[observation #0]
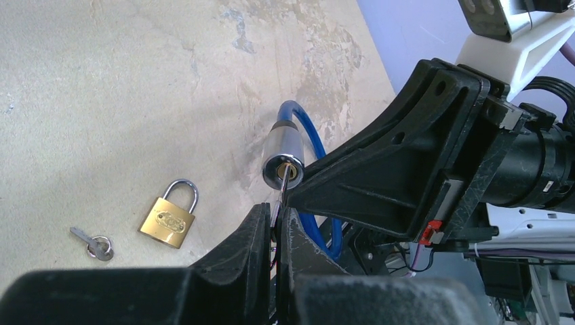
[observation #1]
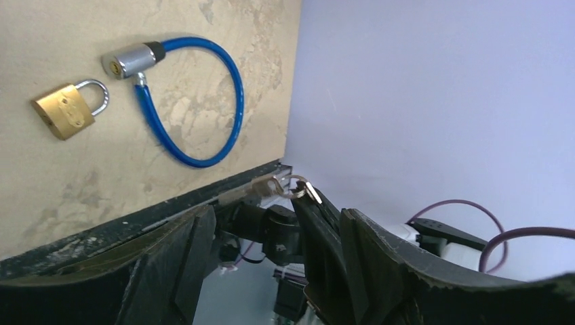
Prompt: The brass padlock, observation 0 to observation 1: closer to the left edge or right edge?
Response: Left edge.

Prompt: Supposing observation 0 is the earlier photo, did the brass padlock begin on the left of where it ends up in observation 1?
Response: No.

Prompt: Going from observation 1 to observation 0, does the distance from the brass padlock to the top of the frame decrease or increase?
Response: Increase.

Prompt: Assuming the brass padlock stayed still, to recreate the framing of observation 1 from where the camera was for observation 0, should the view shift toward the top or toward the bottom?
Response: Toward the bottom.

